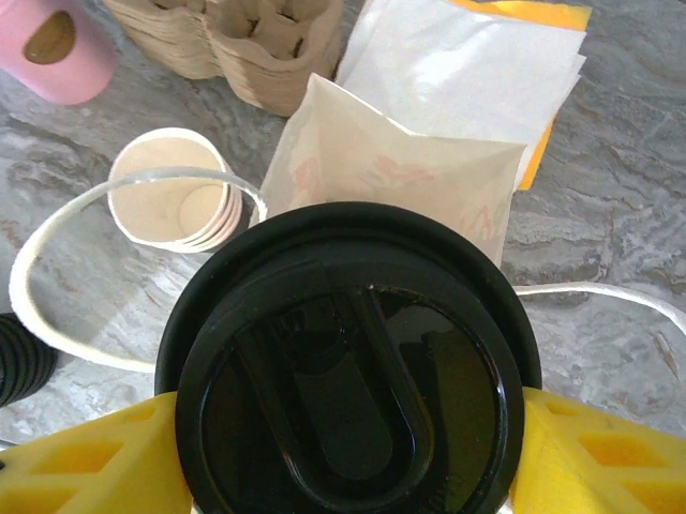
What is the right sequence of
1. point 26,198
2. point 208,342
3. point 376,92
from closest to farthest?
point 208,342 → point 376,92 → point 26,198

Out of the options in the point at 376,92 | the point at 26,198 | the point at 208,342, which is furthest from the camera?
the point at 26,198

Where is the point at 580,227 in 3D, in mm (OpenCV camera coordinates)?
(261, -33, 460)

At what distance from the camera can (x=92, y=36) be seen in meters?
0.437

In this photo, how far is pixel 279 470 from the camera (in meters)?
0.084

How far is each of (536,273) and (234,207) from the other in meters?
0.325

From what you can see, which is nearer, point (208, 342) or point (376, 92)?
point (208, 342)

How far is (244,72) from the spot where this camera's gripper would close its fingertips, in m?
0.348

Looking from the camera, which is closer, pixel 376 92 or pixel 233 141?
pixel 376 92

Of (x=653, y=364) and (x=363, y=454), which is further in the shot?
(x=653, y=364)

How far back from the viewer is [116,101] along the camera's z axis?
1.571ft

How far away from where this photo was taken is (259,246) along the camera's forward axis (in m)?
0.091

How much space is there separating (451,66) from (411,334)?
419 mm

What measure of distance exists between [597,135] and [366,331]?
50.9cm

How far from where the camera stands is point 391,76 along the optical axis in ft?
1.422

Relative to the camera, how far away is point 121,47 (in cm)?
48.7

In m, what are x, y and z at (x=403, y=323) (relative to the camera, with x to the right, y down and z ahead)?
(0.012, 0.013, 0.082)

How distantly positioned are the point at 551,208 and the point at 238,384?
463 millimetres

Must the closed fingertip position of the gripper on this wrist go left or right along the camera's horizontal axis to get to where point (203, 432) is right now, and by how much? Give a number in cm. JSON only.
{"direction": "left", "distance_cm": 2.9}

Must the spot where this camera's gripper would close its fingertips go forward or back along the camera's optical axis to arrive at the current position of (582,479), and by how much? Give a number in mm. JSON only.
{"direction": "back", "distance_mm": 32}

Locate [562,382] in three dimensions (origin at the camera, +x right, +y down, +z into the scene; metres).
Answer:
(0.230, 0.133, 0.439)

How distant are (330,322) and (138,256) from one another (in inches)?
17.18

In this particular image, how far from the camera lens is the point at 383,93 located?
428mm

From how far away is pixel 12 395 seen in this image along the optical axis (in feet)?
1.284

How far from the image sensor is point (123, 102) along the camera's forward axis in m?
0.479

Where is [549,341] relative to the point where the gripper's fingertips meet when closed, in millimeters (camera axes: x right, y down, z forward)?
(218, 54, 351)

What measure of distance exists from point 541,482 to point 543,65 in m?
0.436
